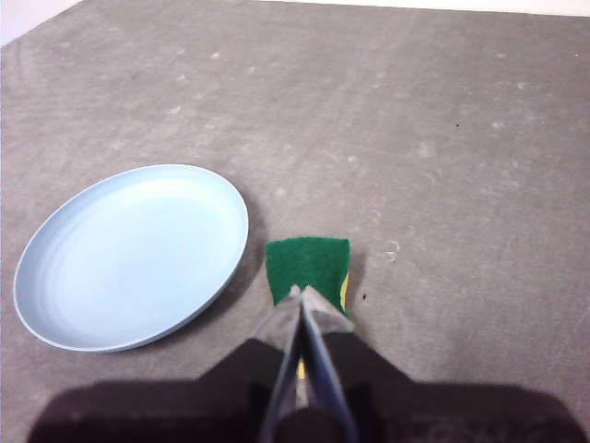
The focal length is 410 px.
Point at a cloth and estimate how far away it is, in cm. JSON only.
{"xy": [309, 266], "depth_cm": 30.6}
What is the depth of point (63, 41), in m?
0.73
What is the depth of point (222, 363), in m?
0.09
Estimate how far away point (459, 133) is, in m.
0.44
